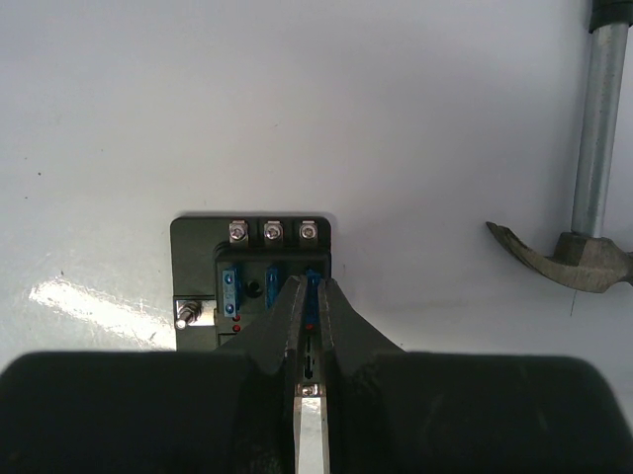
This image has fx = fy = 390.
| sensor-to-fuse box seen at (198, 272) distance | 173 mm. |
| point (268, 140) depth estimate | 170 mm. |
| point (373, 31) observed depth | 165 mm. |
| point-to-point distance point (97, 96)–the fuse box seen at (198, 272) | 87 mm. |
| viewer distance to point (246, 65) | 166 mm. |
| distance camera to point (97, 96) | 165 mm. |
